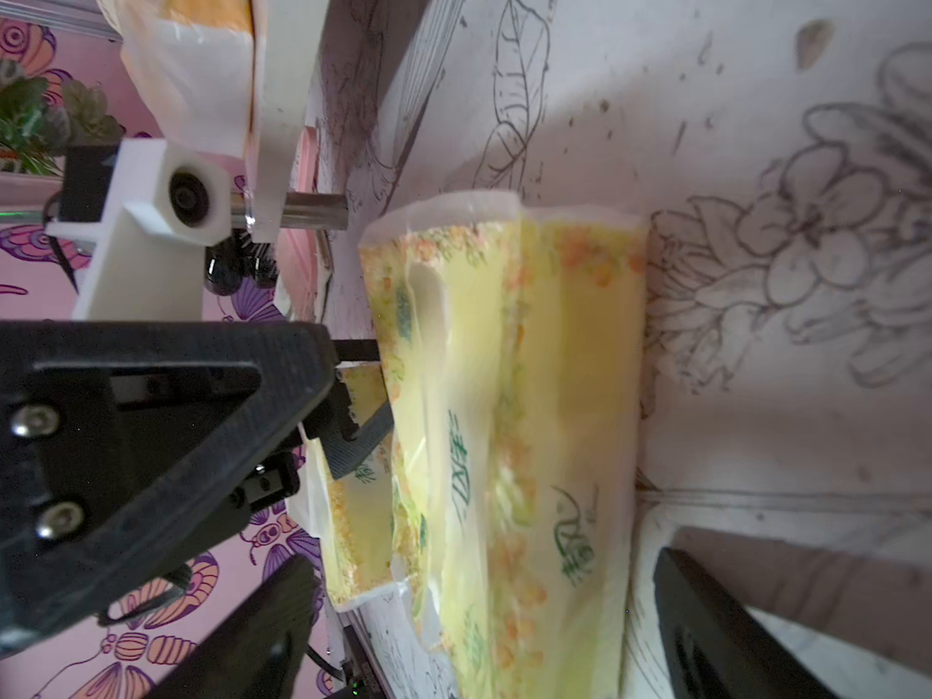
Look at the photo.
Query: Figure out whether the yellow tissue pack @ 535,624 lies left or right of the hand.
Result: right
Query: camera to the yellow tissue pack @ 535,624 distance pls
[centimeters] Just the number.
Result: 9.4
